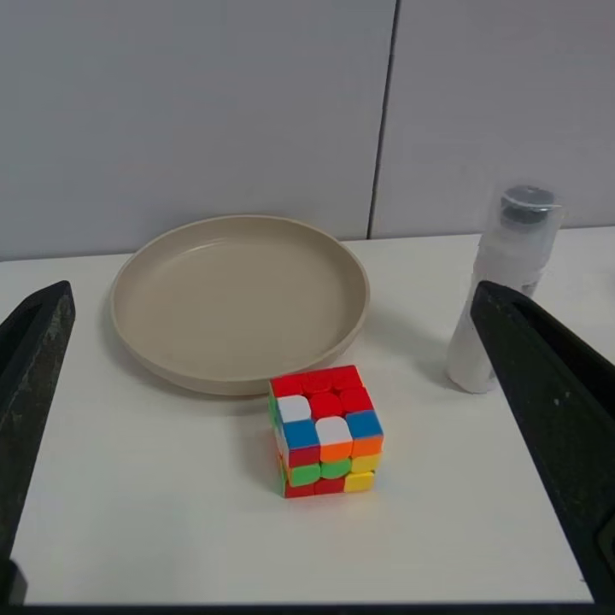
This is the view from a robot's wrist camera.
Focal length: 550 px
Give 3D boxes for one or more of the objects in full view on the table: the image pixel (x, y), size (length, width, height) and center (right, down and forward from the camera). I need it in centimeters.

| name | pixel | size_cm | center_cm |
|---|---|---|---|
| colorful rubik's cube | [329, 435] | [5.9, 5.4, 5.8] | [0.8, 8.2, 34.9] |

